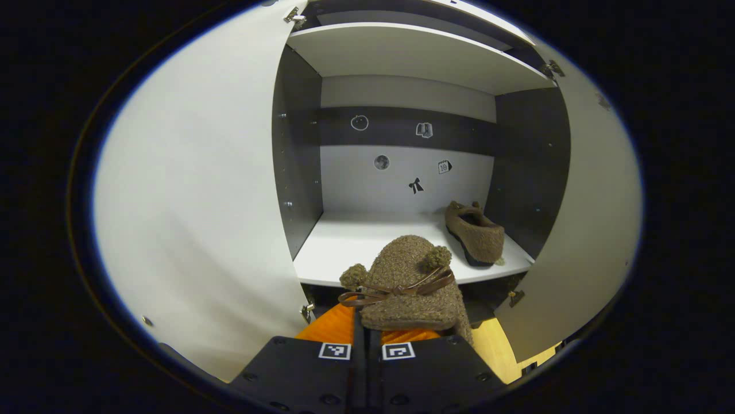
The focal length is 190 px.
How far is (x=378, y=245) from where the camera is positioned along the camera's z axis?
354 mm

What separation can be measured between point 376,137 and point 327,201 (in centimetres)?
23.6

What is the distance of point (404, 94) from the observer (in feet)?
1.219

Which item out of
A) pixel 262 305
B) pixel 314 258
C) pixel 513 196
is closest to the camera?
pixel 262 305

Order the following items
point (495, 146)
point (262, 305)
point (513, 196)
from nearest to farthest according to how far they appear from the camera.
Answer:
point (262, 305)
point (513, 196)
point (495, 146)

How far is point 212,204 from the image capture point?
0.344ft

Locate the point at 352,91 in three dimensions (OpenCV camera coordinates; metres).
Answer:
(-0.038, -0.338, 0.370)

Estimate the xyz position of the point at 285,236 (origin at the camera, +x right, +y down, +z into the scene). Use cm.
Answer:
(-11.8, 4.3, 24.2)

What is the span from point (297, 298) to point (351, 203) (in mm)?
315

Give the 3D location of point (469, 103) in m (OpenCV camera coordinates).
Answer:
(0.281, -0.335, 0.368)

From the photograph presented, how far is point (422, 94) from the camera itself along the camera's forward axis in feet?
1.213

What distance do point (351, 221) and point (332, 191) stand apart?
0.112 meters

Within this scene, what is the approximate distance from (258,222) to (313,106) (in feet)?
1.033

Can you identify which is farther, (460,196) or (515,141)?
(460,196)

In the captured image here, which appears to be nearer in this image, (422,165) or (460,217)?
(460,217)

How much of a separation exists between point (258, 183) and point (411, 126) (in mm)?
390

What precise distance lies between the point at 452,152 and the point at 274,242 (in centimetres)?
47.1

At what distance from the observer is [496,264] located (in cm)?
27.0

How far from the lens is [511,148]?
0.342 m

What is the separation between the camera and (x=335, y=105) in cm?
38.7

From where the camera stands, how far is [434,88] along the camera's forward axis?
0.358m

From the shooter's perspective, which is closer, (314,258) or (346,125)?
(314,258)

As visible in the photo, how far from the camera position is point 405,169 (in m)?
0.463
